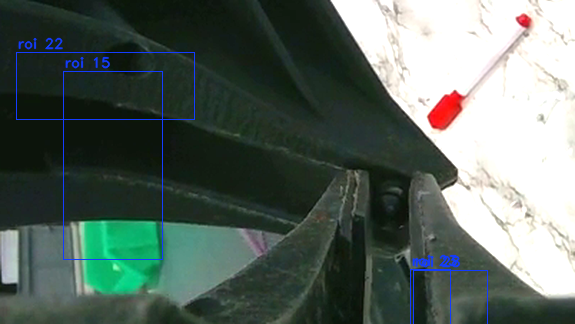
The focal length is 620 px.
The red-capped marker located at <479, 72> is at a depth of 394 mm.
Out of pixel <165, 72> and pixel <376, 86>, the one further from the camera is pixel <376, 86>.
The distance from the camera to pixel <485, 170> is 396 mm.
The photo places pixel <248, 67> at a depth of 157 mm.
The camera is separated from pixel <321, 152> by 148 mm.
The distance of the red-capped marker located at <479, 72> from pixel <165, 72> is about 300 mm.
